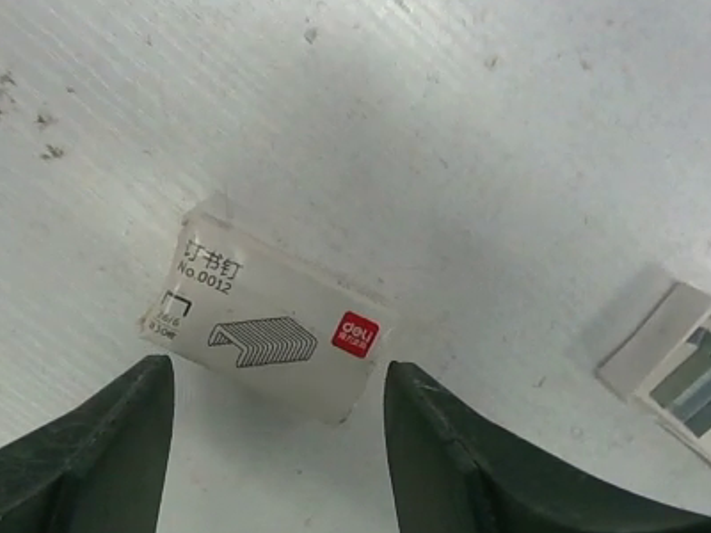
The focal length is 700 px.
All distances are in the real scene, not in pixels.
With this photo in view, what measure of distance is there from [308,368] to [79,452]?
0.238ft

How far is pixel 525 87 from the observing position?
15.8cm

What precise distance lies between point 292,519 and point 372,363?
60 mm

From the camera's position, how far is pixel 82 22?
0.152 m

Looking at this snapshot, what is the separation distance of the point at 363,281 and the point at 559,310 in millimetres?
47

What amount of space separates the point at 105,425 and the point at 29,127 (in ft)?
0.297

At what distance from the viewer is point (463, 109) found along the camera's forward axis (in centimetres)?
15.9

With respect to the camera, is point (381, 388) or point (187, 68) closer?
point (187, 68)

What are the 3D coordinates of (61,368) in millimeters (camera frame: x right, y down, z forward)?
(-76, 26, 174)

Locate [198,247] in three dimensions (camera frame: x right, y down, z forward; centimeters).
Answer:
(-3.4, -0.4, 15.0)

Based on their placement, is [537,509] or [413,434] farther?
[413,434]

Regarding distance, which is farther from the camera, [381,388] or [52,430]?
[381,388]

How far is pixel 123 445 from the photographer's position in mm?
101

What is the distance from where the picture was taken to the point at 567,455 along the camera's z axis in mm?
183

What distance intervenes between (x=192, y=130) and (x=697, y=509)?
160 millimetres

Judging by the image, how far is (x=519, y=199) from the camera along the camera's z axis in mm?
165

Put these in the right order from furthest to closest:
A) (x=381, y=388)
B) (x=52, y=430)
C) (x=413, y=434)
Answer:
1. (x=381, y=388)
2. (x=413, y=434)
3. (x=52, y=430)

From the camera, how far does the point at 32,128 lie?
0.517 feet

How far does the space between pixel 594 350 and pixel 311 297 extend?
0.072 m

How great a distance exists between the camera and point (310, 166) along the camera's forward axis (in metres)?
0.162

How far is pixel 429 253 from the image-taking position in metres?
0.168

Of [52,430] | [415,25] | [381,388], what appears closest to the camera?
[52,430]

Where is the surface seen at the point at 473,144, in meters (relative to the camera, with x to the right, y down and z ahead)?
(0.026, -0.027, 0.161)
